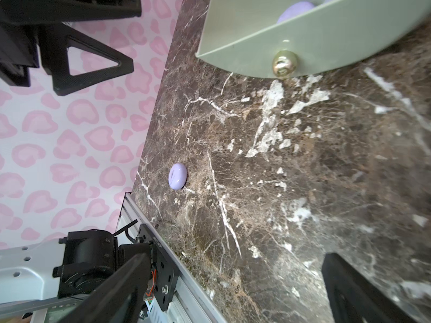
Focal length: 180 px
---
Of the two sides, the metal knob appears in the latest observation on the right.
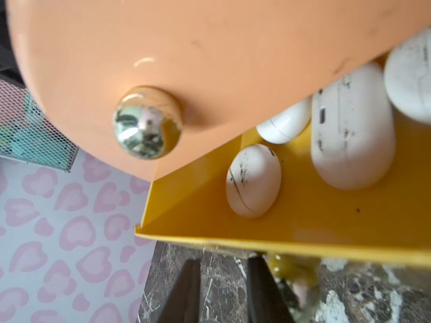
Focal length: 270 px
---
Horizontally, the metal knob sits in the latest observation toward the left.
